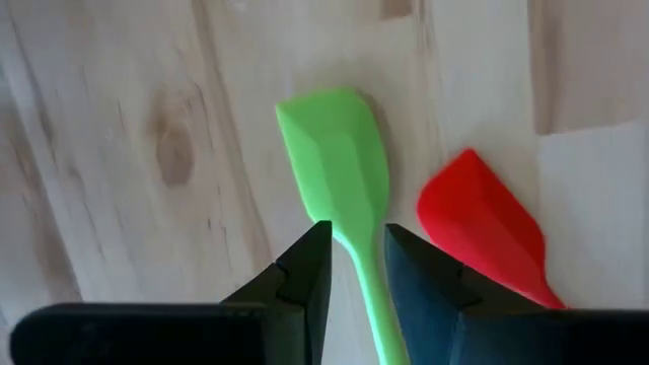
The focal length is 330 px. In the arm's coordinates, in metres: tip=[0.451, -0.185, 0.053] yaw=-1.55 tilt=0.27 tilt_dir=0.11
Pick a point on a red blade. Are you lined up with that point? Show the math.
Red blade: at (477, 223)
Where the gripper would land: (353, 225)
Gap right in the image ≈ 0.052 m
Gap up in the image ≈ 0.000 m
Image right, in the arm's axes = (cos(yaw), sin(yaw)) = (cos(-1.55), sin(-1.55)) = (0.021, -1.000)
Image up, in the arm's axes = (-sin(yaw), cos(yaw)) = (1.000, 0.021)
Move = gap right × image right + gap up × image up = 0.052 × (0.021, -1.000) + 0.000 × (1.000, 0.021) = (0.001, -0.052) m
New position = tip + move = (0.451, -0.185) + (0.001, -0.052) = (0.452, -0.237) m
Length of the move = √(0.001² + (-0.052)²) = 0.052 m
Lined up (within 0.02 m)? 0.052 ≥ 0.02, so no
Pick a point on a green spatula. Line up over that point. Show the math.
Green spatula: at (335, 152)
Where the gripper would land: (353, 225)
Gap right in the image ≈ -0.007 m
Gap up in the image ≈ 0.030 m
Image right, in the arm's axes = (cos(yaw), sin(yaw)) = (cos(-1.55), sin(-1.55)) = (0.021, -1.000)
Image up, in the arm's axes = (-sin(yaw), cos(yaw)) = (1.000, 0.021)
Move = gap right × image right + gap up × image up = -0.007 × (0.021, -1.000) + 0.030 × (1.000, 0.021) = (0.030, 0.008) m
New position = tip + move = (0.451, -0.185) + (0.030, 0.008) = (0.481, -0.177) m
Length of the move = √(0.030² + 0.008²) = 0.031 m
Lined up to begin with (within 0.02 m)? 0.031 ≥ 0.02, so no
